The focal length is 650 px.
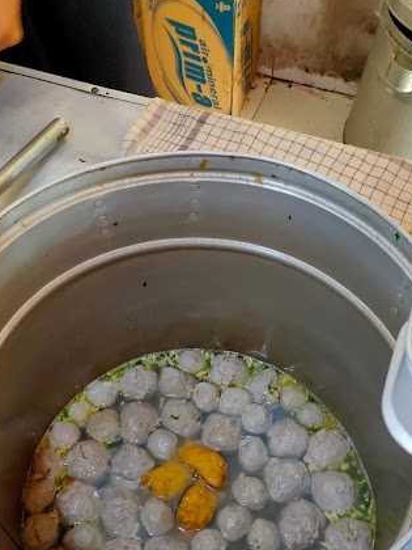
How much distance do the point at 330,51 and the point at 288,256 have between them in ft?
4.37

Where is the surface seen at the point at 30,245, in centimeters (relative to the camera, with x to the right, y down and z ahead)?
(-21, -3, 77)

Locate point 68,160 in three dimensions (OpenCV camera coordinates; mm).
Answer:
(-192, -160, 909)

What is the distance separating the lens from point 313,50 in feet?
6.62

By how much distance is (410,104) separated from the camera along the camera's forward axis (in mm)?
1490

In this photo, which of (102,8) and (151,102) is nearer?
(151,102)

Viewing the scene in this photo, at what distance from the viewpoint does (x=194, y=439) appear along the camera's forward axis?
952 mm

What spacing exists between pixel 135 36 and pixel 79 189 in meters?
0.57

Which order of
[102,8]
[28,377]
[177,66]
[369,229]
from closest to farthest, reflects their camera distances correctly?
[369,229] → [28,377] → [102,8] → [177,66]

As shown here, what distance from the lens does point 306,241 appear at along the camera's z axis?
32.6 inches

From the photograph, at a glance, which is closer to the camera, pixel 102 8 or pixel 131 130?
pixel 131 130

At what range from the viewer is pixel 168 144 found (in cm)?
92

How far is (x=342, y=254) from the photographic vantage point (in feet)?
2.59

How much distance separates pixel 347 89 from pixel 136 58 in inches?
40.7

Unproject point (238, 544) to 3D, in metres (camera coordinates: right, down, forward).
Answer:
(0.04, 0.35, 0.84)

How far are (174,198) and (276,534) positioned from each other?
0.45 meters

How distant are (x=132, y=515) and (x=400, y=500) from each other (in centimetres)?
34

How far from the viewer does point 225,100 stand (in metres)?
1.88

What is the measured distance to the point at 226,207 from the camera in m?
0.83

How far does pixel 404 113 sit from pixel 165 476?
1040mm

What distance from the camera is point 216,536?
82cm

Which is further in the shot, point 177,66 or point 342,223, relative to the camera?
point 177,66

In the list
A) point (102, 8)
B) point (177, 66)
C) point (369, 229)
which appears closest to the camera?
point (369, 229)
